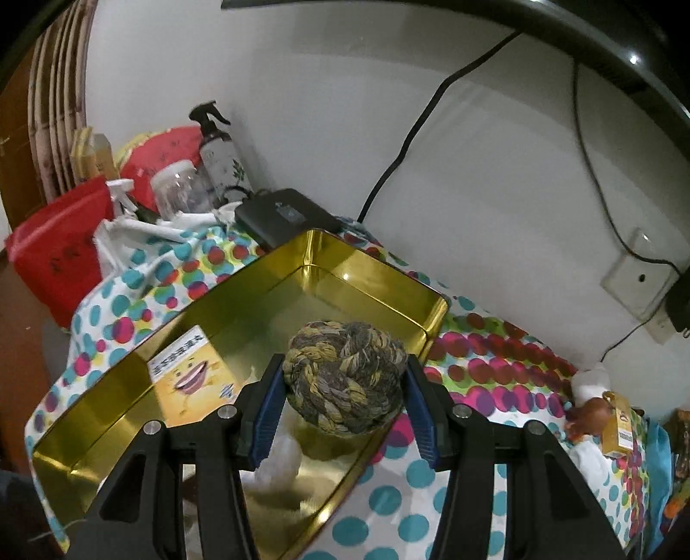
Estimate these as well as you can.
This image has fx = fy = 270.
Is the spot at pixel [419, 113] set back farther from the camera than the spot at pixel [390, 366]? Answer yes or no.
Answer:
yes
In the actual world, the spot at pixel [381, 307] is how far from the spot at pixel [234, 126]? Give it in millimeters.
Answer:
Estimated: 383 mm.
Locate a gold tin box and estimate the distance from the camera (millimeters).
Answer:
[380, 276], 253 mm
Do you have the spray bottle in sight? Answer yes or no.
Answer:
yes
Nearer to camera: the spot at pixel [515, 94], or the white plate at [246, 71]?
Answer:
I can't find the white plate in this picture.
